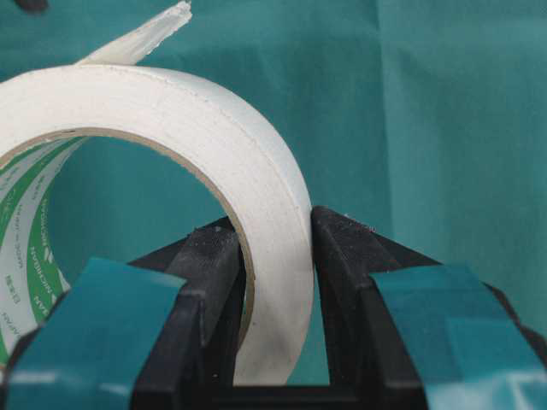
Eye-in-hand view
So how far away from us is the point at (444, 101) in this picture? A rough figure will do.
I'd estimate 33 centimetres.
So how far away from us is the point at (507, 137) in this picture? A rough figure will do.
I'd estimate 33 centimetres.
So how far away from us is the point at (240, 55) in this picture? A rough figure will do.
I'd estimate 32 centimetres.
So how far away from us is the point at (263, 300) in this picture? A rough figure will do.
I'd estimate 14 centimetres.
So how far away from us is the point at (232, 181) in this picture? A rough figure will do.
I'd estimate 13 centimetres.
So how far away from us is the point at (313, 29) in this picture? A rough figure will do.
I'd estimate 32 centimetres.
